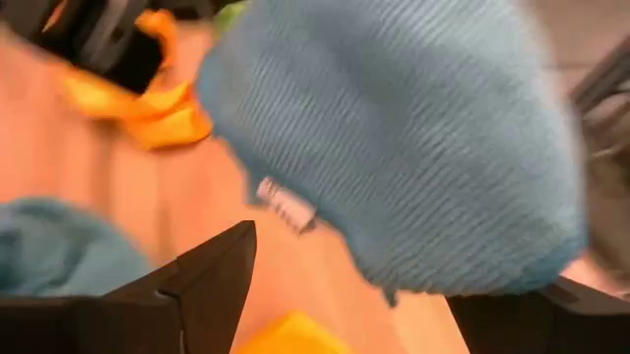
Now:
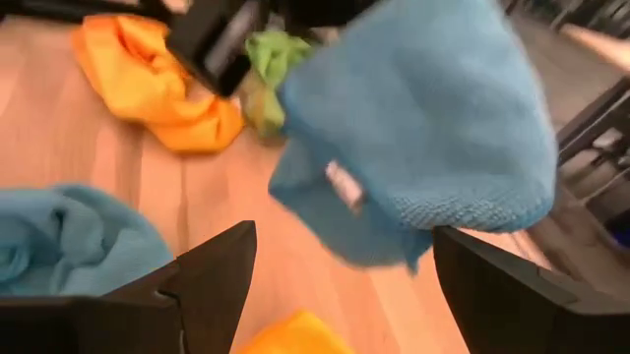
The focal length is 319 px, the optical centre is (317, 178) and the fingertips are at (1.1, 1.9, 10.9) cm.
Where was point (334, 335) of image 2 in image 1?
[331, 336]
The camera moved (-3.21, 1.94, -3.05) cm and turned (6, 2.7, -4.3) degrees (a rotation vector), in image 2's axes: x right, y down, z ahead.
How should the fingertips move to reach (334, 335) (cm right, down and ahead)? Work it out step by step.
Match in image 1: (331, 336)
Lens distortion: small
Corrected for the turn = (331, 336) rotated by (-6, -2.7, 4.3) degrees = (302, 380)
Shift in y = 380 − 335 = 45 px
Pixels from centre = 380 − 178 = 202 px
Depth = (focal length × move down − pixels from centre × move ahead) / shift = (319 × 1.94 − 202 × (-3.05)) / 45 = (618.86 − (-616.1)) / 45 = 1234.96 / 45 = 27.4 cm
Right of the camera = (x − centre x) × depth / focal length = (334 − 317) × 27.4 / 319 = 1.5 cm
Down from the camera = (y − centre y) × depth / focal length = (335 − 178) × 27.4 / 319 = 13.5 cm
From the fingertips = (right, down, depth) − fingertips = (1.5, 13.5, 27.4) − (1.1, 1.9, 10.9) = (0.4, 11.6, 16.5) cm
Between the fingers? no
